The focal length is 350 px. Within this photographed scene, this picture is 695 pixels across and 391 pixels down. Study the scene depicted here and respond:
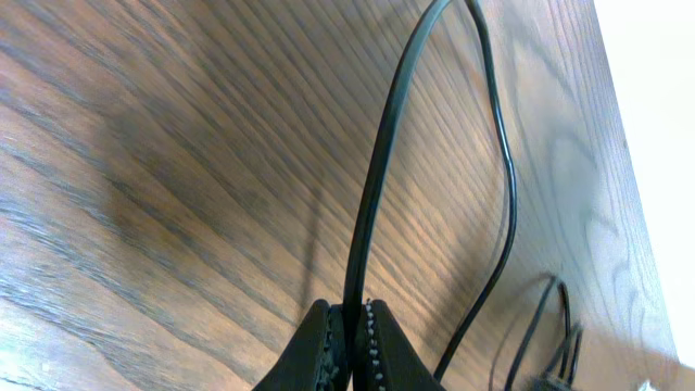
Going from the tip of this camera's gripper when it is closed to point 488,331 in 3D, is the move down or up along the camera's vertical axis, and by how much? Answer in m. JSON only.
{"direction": "down", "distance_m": 0.062}

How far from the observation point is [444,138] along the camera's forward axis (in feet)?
0.617

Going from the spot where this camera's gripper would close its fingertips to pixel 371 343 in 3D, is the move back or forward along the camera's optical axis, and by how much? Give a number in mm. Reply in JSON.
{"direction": "back", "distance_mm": 22}

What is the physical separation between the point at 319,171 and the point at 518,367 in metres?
0.253

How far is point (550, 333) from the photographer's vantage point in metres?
0.311

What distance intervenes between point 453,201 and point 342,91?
9.5cm

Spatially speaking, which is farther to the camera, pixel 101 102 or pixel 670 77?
pixel 670 77

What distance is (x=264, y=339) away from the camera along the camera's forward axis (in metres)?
0.142

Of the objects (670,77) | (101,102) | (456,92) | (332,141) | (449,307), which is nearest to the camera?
(101,102)

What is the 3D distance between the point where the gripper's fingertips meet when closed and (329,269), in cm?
6.2

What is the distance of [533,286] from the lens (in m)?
0.278

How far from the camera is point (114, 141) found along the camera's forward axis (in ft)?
0.337

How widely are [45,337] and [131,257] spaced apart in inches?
1.18

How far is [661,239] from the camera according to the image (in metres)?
0.455

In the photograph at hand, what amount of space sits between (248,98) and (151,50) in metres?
0.032

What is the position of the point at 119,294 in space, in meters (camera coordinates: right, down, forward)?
(-0.072, 0.031, 0.110)

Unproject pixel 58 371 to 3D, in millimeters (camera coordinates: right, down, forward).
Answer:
(-87, 52, 103)

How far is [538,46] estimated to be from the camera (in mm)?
229

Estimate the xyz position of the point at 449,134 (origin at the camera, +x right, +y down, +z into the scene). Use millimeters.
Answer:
(53, -33, 190)

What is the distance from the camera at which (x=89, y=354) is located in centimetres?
10.7

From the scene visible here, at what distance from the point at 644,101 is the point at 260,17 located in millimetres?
358

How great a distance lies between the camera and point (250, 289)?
0.136 metres

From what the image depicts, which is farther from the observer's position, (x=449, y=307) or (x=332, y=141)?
(x=449, y=307)

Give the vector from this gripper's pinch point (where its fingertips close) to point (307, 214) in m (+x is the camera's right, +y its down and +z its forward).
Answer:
(-0.017, -0.026, 0.050)

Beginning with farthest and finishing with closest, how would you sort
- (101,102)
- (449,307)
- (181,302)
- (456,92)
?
(449,307), (456,92), (181,302), (101,102)

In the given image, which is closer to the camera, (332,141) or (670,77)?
(332,141)

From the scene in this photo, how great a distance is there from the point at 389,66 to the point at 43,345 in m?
0.157
